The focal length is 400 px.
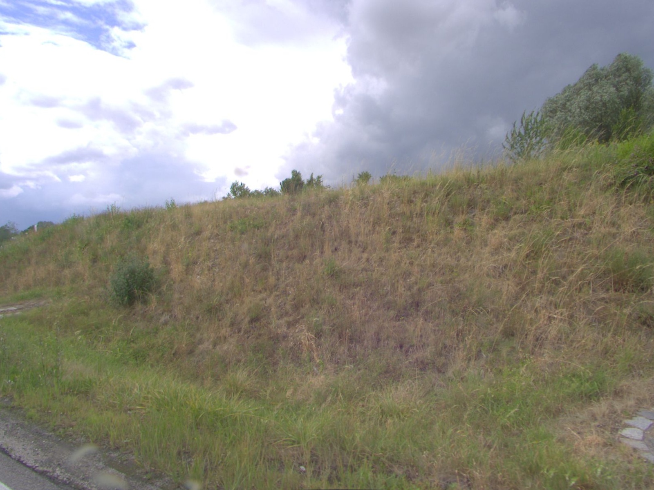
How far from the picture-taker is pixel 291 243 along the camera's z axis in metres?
9.63

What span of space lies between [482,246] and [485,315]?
181cm

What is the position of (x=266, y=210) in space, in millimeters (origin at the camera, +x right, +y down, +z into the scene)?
(-1778, -983, 11961)

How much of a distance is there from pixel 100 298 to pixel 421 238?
8511 mm

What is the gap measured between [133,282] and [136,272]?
30 centimetres

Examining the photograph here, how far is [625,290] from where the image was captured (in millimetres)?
5304

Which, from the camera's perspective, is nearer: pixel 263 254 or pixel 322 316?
pixel 322 316

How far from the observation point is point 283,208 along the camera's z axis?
11.5 metres

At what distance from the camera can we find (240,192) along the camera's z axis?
71472mm

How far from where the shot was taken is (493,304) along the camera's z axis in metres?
5.97

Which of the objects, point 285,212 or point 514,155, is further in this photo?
point 285,212

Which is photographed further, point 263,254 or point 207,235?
point 207,235

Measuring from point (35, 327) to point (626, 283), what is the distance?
11235 mm

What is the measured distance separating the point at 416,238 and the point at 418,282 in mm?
1302

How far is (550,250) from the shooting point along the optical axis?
6410mm

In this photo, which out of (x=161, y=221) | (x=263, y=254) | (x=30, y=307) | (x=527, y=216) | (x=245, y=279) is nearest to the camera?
(x=527, y=216)

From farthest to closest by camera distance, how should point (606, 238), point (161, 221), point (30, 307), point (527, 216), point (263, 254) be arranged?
point (161, 221)
point (30, 307)
point (263, 254)
point (527, 216)
point (606, 238)

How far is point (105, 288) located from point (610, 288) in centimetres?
1018

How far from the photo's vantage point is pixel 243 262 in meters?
9.69

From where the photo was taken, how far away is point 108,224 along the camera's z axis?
16382 millimetres

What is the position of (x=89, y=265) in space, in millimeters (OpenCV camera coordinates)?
(-7779, 649, 13403)

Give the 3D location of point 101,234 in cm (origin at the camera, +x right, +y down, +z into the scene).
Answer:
(-863, -39, 1564)

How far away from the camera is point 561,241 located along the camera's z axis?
6665mm
